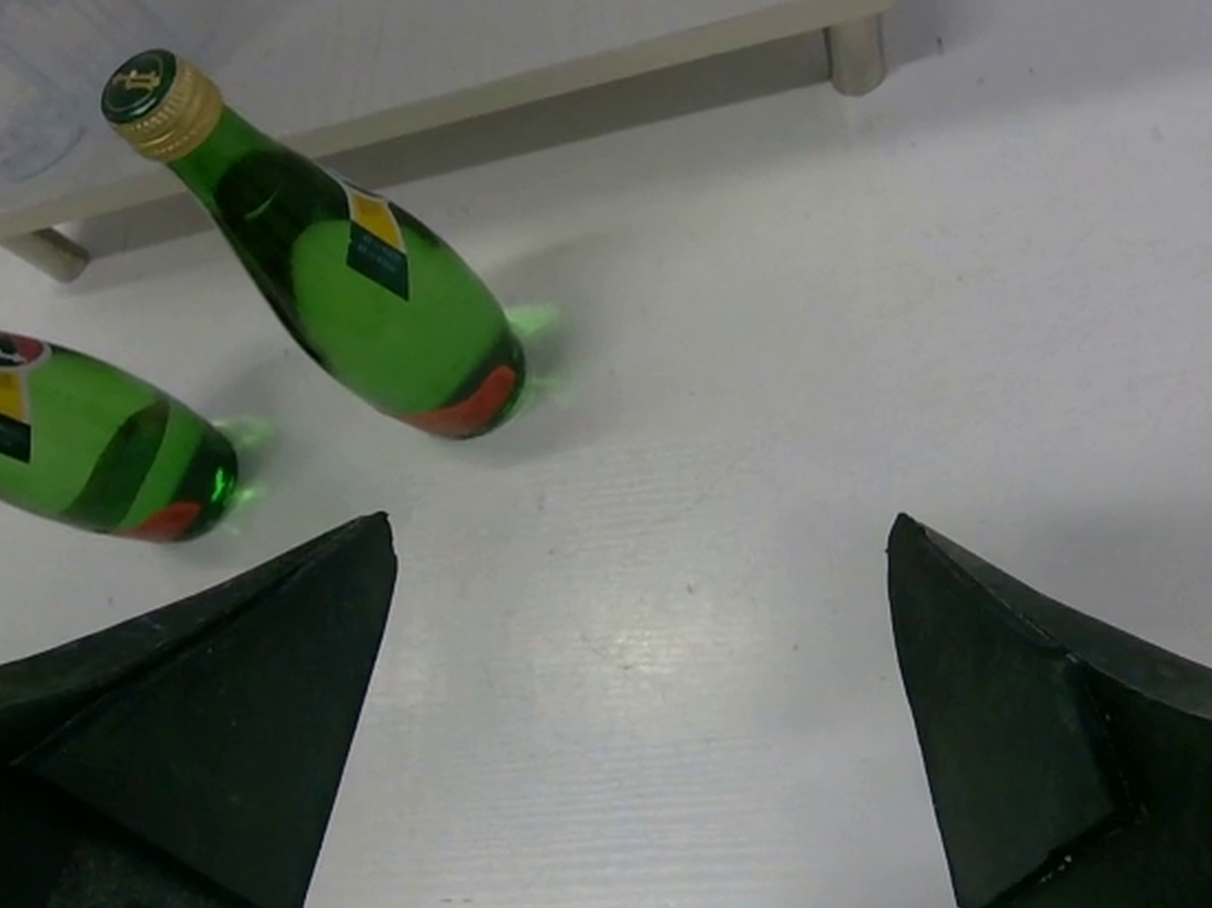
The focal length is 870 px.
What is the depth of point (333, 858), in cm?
32.7
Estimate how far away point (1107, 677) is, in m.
0.081
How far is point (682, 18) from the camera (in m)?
0.349
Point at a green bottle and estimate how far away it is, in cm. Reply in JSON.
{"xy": [364, 285], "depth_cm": 28.4}
